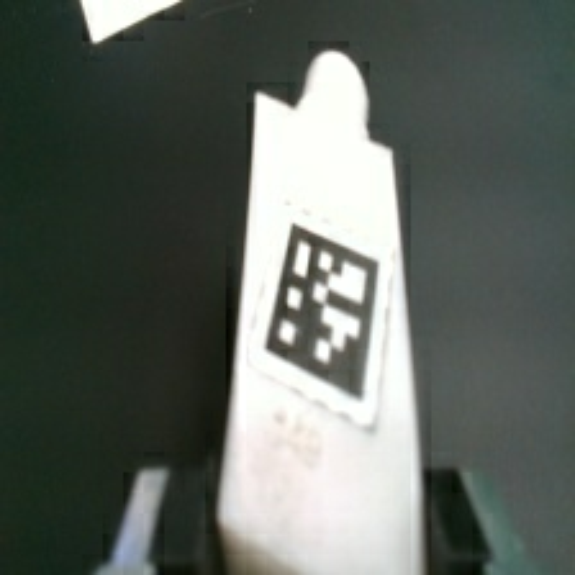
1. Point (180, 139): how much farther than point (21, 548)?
Around 5.1 centimeters, I think.
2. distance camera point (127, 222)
That's 13.6 centimeters.
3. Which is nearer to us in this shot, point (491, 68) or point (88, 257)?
Closer: point (88, 257)
